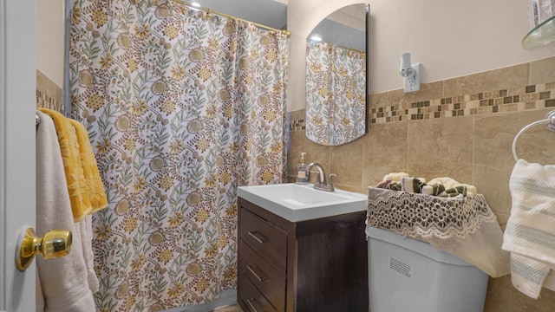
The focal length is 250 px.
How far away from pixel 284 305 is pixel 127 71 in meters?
1.60

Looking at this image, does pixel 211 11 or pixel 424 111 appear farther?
pixel 211 11

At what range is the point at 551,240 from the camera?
2.10 ft

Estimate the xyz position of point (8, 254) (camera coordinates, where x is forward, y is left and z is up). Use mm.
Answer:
(358, 385, -141)

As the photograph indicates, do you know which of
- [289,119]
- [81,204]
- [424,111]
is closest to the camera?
[81,204]

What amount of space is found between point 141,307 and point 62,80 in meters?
1.47

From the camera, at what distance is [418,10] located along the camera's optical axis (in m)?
1.16

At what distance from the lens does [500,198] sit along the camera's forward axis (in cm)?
92

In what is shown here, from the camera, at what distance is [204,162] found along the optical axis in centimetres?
179

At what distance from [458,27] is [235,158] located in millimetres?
1504

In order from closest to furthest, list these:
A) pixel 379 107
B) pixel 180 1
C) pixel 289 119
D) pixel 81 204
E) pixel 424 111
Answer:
pixel 81 204 → pixel 424 111 → pixel 379 107 → pixel 180 1 → pixel 289 119

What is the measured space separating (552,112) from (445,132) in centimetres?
32

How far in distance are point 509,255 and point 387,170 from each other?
1.85 ft

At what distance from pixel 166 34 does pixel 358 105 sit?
1331mm

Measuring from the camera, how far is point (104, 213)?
1498 millimetres

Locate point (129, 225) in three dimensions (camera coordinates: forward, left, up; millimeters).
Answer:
(1574, 928, -438)

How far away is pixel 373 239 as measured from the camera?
1.03m

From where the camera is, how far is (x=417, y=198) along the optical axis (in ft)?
2.79

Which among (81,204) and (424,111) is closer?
(81,204)

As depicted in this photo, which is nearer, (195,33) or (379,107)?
(379,107)

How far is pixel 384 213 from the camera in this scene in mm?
951

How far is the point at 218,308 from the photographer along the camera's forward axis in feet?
6.19

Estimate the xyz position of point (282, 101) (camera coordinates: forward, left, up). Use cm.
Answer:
(208, -4, 45)
